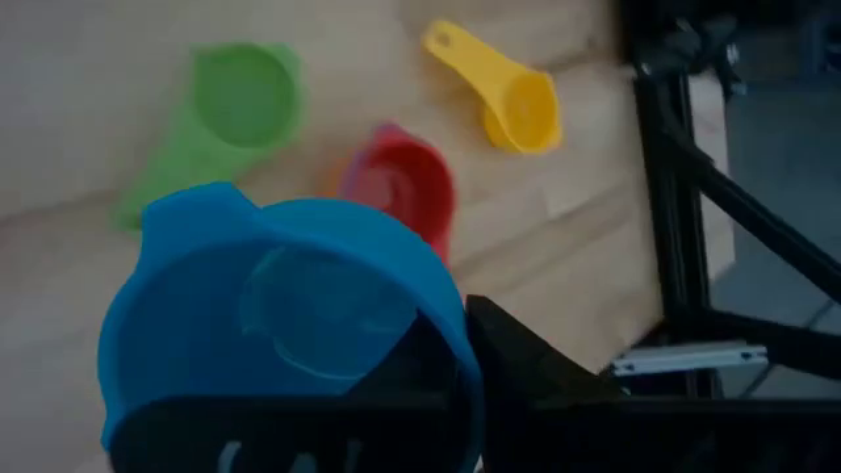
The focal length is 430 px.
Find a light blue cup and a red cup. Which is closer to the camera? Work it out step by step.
Light blue cup: pixel (272, 296), depth: about 11.8 cm
Red cup: pixel (398, 178), depth: about 29.1 cm
Compare the depths: 11.8 < 29.1
Closer to the camera: light blue cup
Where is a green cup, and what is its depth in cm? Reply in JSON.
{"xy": [238, 113], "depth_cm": 24.7}
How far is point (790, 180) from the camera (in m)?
2.275
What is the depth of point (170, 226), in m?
0.075
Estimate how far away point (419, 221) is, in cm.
29.5
